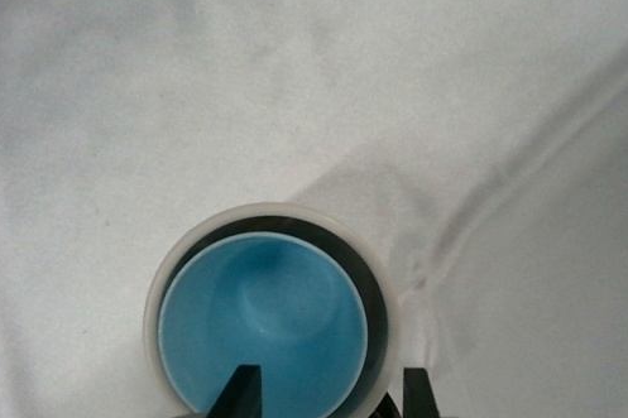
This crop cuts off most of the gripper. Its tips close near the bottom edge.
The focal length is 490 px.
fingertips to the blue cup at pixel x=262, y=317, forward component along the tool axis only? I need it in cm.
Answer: 8.0 cm
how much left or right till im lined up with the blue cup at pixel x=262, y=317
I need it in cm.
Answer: left by 3.9 cm
